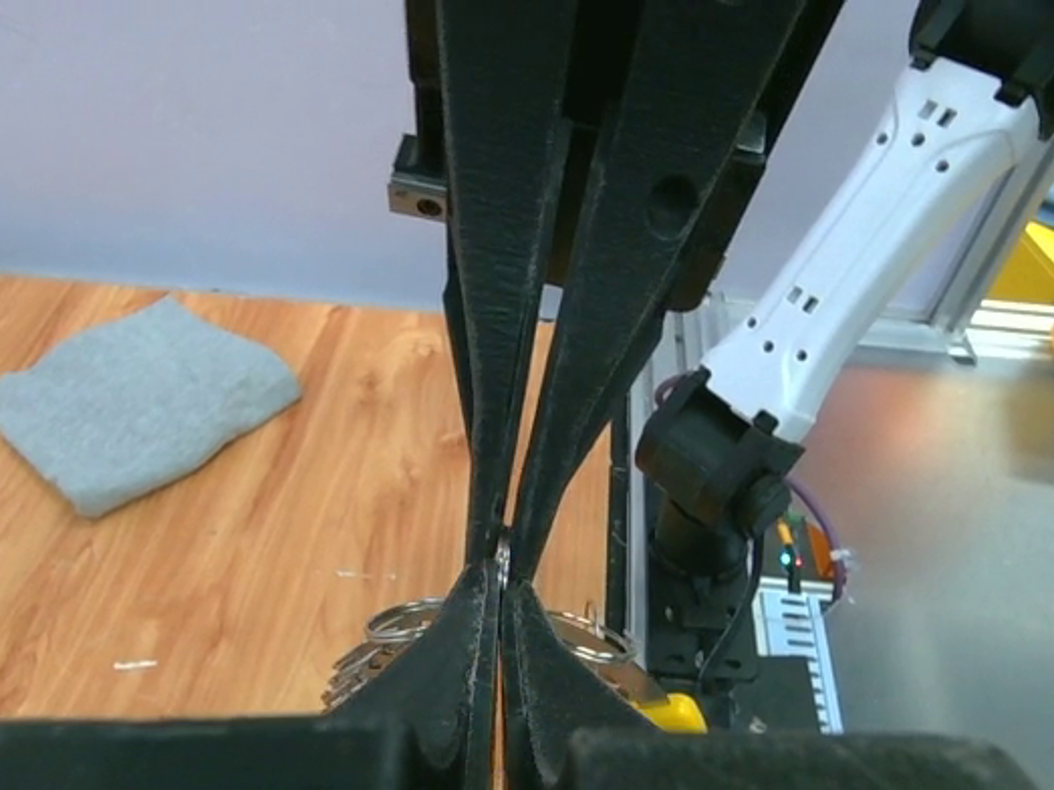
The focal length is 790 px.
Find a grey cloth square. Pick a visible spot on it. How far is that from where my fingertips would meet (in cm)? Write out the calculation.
Where the fingertips would meet: pixel (498, 589), depth ≈ 14.9 cm
Grey cloth square: pixel (142, 393), depth ≈ 61.7 cm
Ahead = object depth - fingertip depth = 61.7 - 14.9 = 46.8 cm
Right of the fingertips ≈ -28.3 cm
Down from the fingertips ≈ -9.5 cm
Distance = sqrt(ahead^2 + right^2 + down^2) = sqrt(46.8^2 + (-28.3)^2 + (-9.5)^2) = 55.5 cm
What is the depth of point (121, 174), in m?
0.717
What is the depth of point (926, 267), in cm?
70.3
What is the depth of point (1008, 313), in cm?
74.7
